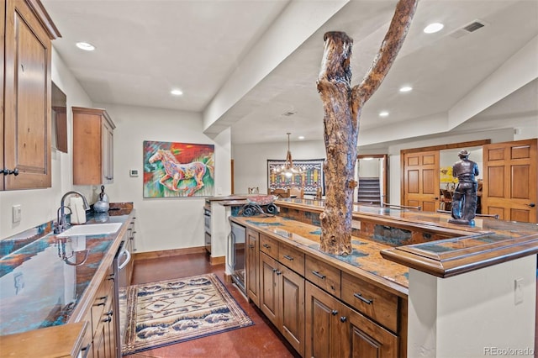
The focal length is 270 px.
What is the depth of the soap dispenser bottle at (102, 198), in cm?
361.7
